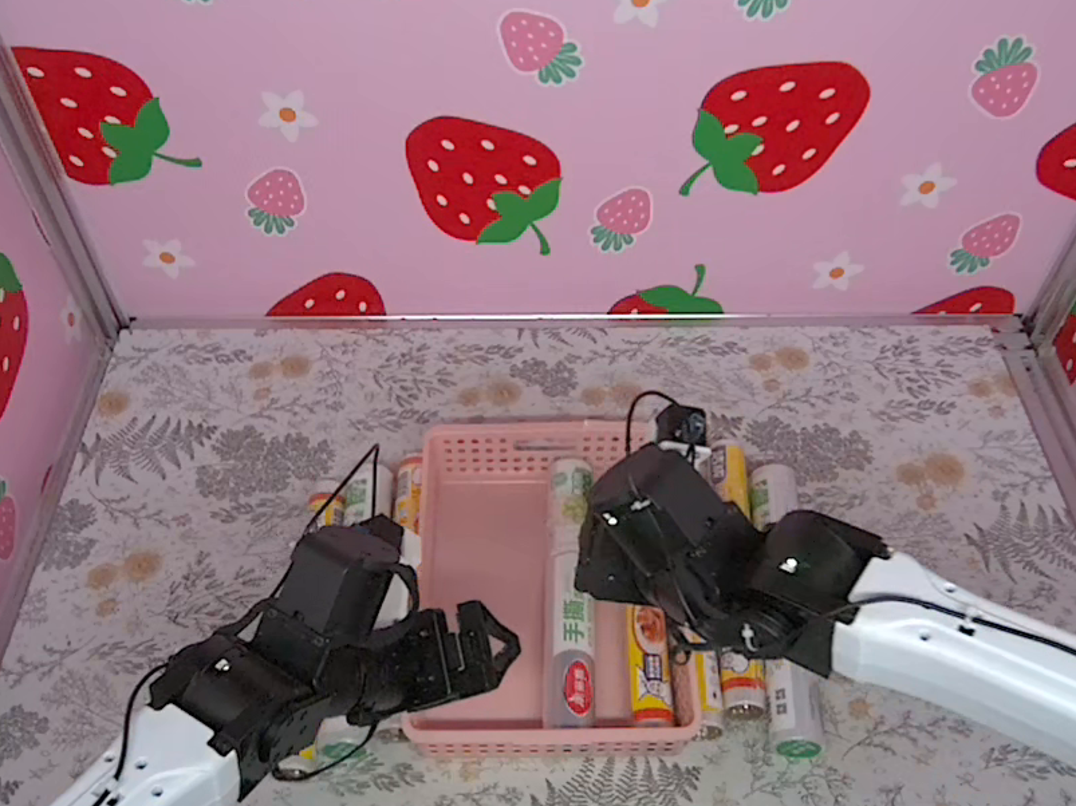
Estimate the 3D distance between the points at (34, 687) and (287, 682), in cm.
50.0
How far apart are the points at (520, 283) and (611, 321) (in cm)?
13.3
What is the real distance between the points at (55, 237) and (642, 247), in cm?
68.6
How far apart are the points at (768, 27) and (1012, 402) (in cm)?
53.8
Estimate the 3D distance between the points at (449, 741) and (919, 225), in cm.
80.2
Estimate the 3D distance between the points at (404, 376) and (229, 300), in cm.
25.4
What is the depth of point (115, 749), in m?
0.515
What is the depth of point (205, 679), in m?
0.561
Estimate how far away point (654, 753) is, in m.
0.882
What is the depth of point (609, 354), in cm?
121.3
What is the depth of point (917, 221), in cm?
116.2
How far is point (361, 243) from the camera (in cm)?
118.3
